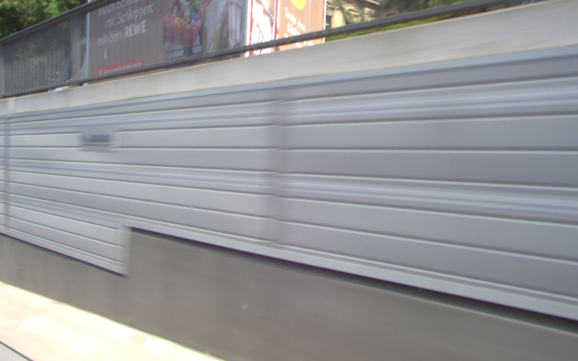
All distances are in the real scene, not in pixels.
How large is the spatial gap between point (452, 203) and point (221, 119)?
184 centimetres

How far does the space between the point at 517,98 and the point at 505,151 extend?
0.86 feet

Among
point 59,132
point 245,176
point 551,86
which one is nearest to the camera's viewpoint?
point 551,86

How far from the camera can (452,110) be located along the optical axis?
6.11ft

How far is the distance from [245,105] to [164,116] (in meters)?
0.98

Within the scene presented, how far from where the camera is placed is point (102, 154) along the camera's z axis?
3.79 meters

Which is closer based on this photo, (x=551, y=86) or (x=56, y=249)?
(x=551, y=86)

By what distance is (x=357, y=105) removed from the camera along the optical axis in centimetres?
215

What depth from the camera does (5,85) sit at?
5814mm

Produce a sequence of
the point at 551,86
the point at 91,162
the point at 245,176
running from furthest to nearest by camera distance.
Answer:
the point at 91,162 → the point at 245,176 → the point at 551,86

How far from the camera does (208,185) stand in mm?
2896

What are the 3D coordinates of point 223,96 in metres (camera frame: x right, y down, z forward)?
(-0.54, -0.66, 2.78)

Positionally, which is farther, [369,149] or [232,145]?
[232,145]

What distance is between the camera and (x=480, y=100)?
180cm

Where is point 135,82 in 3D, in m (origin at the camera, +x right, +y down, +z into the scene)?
(-1.59, -0.97, 3.52)

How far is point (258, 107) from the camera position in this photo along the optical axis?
2.57 meters

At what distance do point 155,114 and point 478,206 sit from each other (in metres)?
2.82

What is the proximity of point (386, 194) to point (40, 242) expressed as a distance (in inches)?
189

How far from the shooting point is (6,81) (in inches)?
228

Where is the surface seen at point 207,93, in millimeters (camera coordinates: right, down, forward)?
(-687, -707, 2868)

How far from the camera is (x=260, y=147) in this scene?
258 centimetres

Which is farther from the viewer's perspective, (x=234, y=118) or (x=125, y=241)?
(x=125, y=241)

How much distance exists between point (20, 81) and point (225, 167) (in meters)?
4.79
